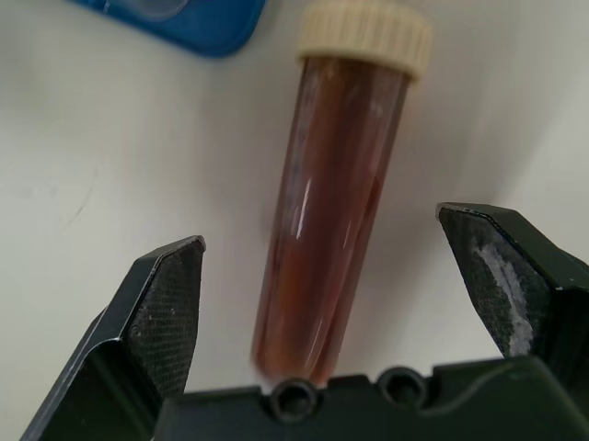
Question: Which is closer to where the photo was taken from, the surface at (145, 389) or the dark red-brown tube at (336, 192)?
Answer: surface at (145, 389)

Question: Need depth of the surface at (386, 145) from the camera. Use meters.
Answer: 0.091

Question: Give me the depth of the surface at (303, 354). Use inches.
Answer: 4.0

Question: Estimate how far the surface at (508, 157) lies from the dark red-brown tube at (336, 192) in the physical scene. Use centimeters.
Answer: 5.1

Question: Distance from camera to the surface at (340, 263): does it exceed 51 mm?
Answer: yep

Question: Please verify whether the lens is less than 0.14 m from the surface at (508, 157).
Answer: yep

